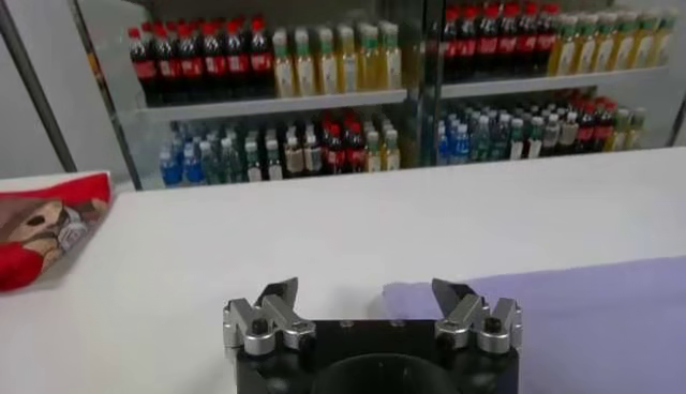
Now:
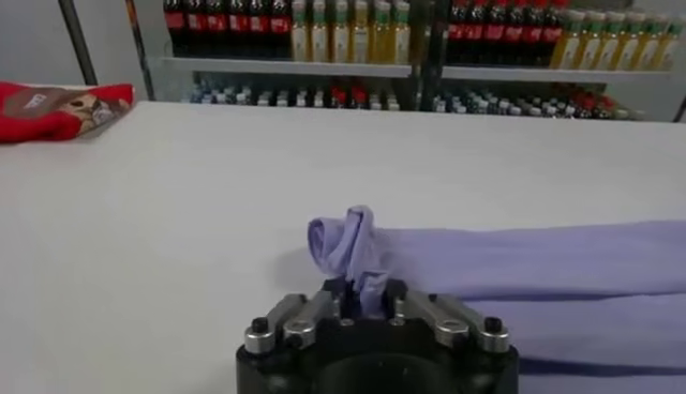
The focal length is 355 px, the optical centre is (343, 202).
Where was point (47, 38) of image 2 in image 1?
[2, 97]
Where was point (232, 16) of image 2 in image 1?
[208, 58]
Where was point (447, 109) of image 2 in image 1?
[447, 130]
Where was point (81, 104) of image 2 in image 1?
[43, 220]
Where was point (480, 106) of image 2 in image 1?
[481, 122]
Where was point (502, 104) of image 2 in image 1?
[502, 118]
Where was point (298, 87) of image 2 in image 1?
[286, 122]
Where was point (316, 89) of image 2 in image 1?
[306, 123]
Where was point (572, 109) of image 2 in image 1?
[574, 115]
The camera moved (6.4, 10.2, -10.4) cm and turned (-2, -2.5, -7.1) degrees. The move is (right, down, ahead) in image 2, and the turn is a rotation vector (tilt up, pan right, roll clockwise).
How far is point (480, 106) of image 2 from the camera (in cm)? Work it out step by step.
Match in image 1: (481, 122)
Lens distortion: small
With the camera's turn undone = (481, 122) rotated by (2, 2.5, 7.1) degrees = (510, 126)
Parallax in x = 510 − 480 = 30 px
Pixels from centre = 510 − 343 = 167 px
Depth = (focal length × move right − pixels from centre × move ahead) / parallax = (355 × 6.4 − 167 × (-10.4)) / 30 = (2272 − (-1736.8)) / 30 = 4008.8 / 30 = 133.6 cm
